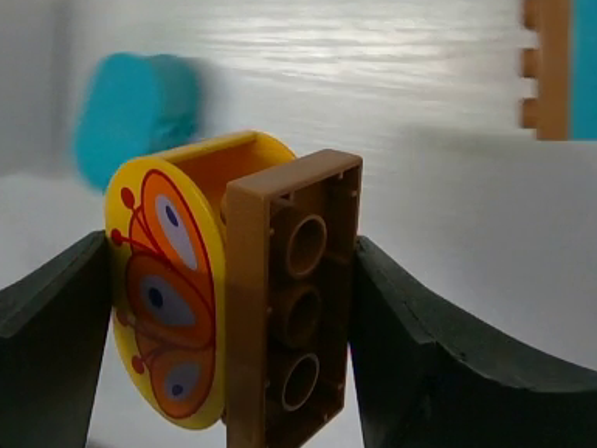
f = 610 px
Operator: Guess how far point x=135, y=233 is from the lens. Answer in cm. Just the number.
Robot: 12.7
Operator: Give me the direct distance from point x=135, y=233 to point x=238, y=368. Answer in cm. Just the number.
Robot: 3.5
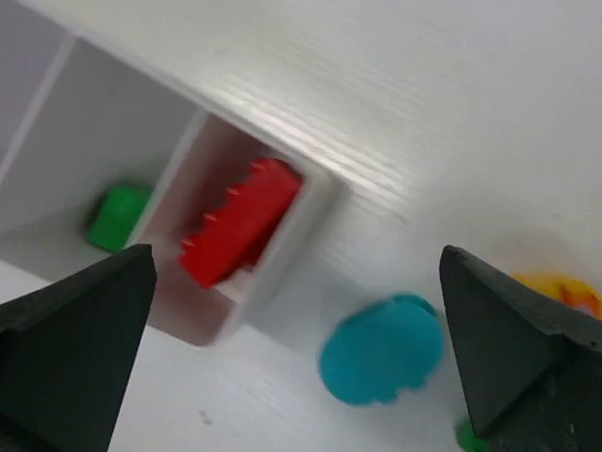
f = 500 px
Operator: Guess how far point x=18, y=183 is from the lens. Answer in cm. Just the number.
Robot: 19.6
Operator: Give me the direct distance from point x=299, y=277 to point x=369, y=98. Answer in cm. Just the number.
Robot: 10.5
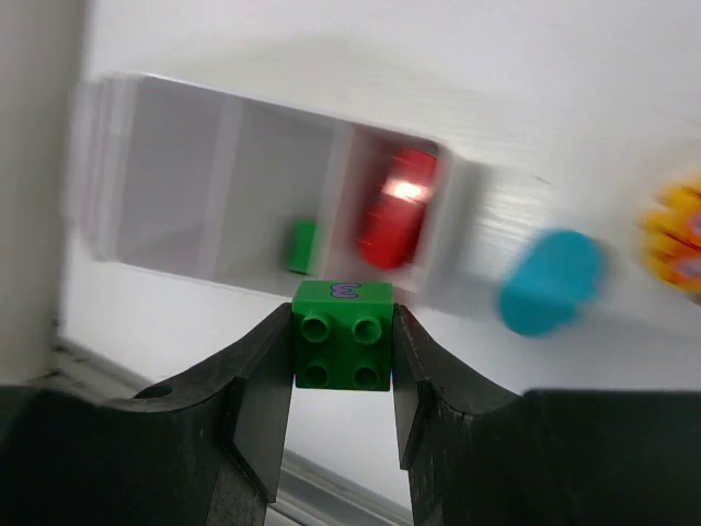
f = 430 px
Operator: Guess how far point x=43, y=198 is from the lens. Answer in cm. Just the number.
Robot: 45.8
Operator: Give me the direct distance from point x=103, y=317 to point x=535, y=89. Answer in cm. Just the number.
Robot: 43.2
